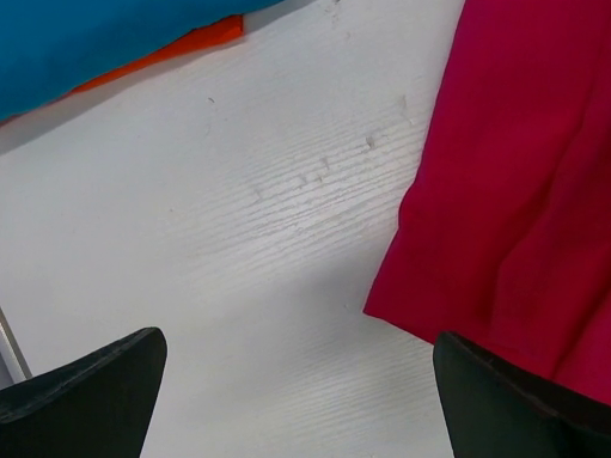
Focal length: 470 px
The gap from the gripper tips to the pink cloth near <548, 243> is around 0.193 m.
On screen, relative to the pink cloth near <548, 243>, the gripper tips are lower.
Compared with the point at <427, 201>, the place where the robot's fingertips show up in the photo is lower.
